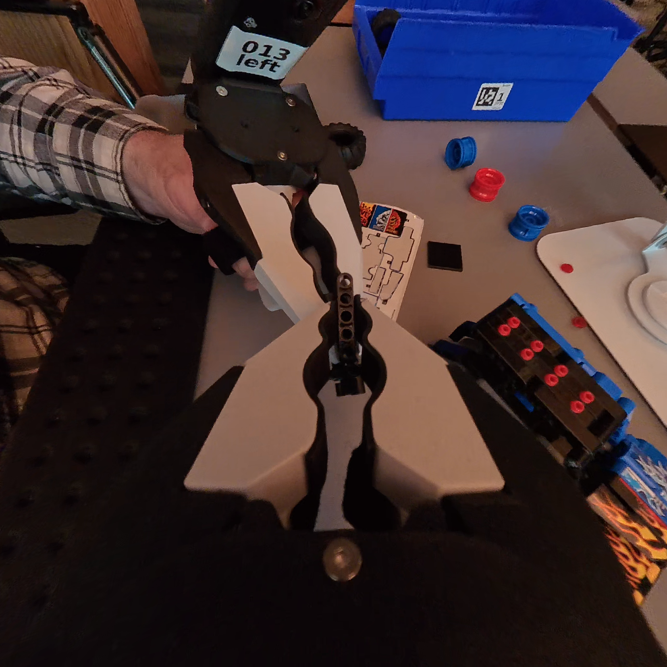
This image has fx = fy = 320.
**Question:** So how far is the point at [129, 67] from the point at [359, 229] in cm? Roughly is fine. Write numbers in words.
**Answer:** sixty-four centimetres

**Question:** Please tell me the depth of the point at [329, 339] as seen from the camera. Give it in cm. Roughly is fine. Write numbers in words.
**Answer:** twelve centimetres

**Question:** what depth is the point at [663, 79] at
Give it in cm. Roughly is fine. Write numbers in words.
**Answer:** fifty-one centimetres

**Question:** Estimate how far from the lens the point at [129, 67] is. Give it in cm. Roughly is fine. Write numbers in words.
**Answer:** fifty-six centimetres

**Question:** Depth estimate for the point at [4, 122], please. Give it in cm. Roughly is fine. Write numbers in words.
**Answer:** twenty-four centimetres

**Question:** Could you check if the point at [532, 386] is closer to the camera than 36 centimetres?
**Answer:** yes

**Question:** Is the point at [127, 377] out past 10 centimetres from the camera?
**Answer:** yes

